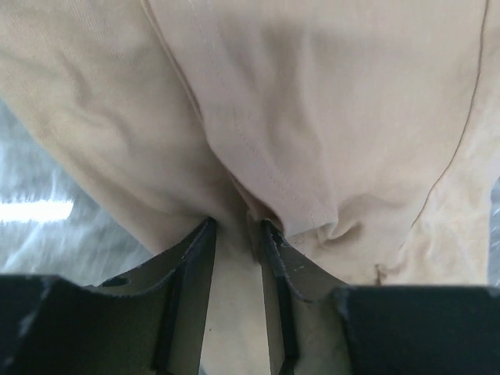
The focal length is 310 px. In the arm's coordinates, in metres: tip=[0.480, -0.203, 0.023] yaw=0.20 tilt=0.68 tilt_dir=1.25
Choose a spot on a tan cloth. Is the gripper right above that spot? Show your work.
Tan cloth: pixel (339, 117)
Spot straight below the gripper: (229, 217)
Error right in the image: about 0.065 m
Error up in the image: about 0.049 m
Image right, in the arm's axes = (cos(yaw), sin(yaw)) = (cos(0.20), sin(0.20)) = (0.980, 0.199)
Image up, in the arm's axes = (-sin(yaw), cos(yaw)) = (-0.199, 0.980)
Move = error right * image right + error up * image up = 0.065 * (0.980, 0.199) + 0.049 * (-0.199, 0.980) = (0.054, 0.061) m
New position = tip + move = (0.480, -0.203) + (0.054, 0.061) = (0.534, -0.142) m
Distance to move = sqrt(0.054^2 + 0.061^2) = 0.081 m
Lined up (within 0.02 m)? 0.081 >= 0.02, so no
